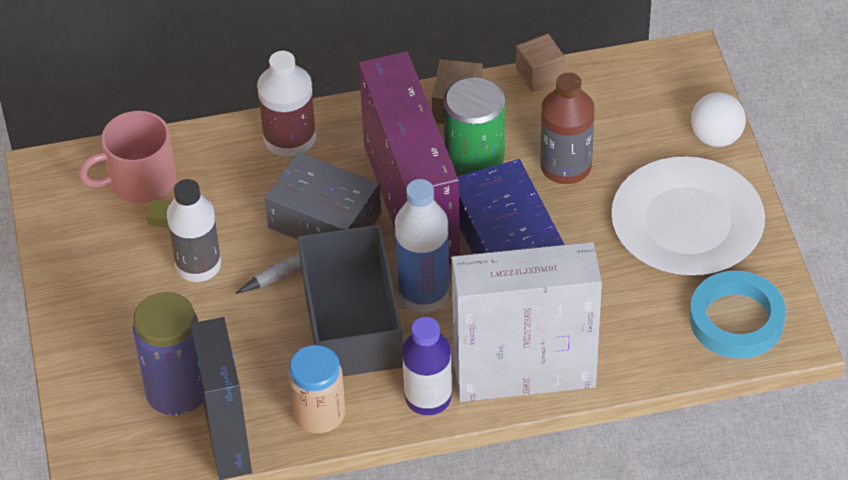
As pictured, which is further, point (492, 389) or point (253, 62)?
point (253, 62)

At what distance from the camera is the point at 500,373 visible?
2749 mm

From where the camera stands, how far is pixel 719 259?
2889mm

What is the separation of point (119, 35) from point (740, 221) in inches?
36.56

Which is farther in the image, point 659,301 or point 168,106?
point 168,106

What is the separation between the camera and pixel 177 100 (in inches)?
135.99

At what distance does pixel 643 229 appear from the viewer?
292.8cm

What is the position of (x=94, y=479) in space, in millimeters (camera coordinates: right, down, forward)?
(-369, 268, 2730)

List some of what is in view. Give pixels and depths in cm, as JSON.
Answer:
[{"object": "bottle", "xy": [567, 131], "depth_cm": 290.6}]

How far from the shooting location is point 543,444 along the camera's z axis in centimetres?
360.5

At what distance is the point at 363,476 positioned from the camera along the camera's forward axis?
140.82 inches

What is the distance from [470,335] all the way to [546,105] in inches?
14.23

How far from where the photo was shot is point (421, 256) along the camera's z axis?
2.782m

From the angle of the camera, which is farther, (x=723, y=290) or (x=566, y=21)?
(x=566, y=21)

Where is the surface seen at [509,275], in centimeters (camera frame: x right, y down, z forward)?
(9.3, 3.9, 264.6)

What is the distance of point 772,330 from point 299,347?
54.8 cm

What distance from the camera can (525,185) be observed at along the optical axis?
9.529 feet

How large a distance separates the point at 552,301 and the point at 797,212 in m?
1.301
